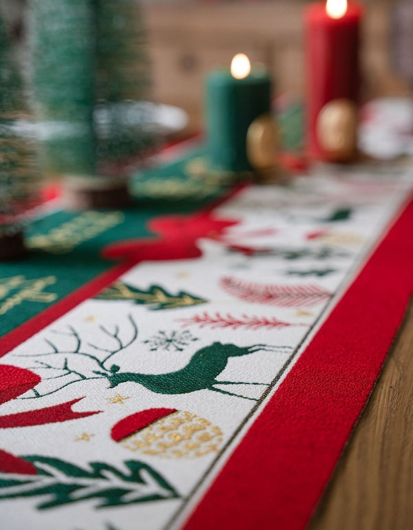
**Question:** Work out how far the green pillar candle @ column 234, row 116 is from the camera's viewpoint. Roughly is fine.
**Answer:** Around 107 cm

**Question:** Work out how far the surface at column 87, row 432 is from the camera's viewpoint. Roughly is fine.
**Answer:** Around 61 cm

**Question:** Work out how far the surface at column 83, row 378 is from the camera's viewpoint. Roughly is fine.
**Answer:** Around 66 cm

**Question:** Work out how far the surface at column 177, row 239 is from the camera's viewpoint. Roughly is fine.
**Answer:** Around 91 cm

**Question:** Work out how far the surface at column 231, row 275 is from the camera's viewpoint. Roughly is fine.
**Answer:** Around 82 cm

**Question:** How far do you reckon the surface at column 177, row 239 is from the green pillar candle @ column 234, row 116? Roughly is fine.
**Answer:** Around 20 cm

